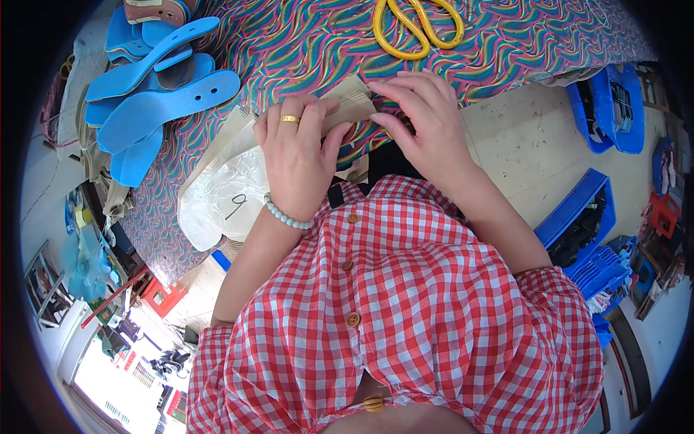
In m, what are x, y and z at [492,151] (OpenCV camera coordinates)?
(0.603, -0.331, 0.841)

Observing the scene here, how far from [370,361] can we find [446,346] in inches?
2.13

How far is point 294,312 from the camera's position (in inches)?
5.98

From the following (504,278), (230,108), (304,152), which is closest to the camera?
(504,278)

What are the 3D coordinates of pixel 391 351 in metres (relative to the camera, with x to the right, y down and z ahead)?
(0.021, 0.087, 0.132)

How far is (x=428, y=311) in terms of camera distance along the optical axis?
136 mm

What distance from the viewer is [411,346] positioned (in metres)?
0.127

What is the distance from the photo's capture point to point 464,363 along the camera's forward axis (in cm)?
11.3

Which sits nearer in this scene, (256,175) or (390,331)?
(390,331)

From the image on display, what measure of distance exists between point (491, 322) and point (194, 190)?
45.1 cm

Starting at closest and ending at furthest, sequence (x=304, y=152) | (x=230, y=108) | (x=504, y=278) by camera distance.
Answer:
(x=504, y=278) < (x=304, y=152) < (x=230, y=108)

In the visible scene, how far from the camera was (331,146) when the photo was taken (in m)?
0.231

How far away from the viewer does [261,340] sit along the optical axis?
14.0cm

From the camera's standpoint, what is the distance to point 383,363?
12.8 centimetres

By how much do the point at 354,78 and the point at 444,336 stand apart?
0.267m

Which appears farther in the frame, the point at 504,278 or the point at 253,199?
the point at 253,199

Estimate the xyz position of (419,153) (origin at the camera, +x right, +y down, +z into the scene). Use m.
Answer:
(0.061, -0.073, 0.215)

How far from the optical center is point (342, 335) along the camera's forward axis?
0.503 ft

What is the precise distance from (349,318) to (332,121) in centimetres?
20.3

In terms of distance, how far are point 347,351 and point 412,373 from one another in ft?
0.164

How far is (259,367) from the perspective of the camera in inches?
4.90

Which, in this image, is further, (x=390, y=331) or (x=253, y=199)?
(x=253, y=199)

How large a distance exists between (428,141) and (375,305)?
15.6cm
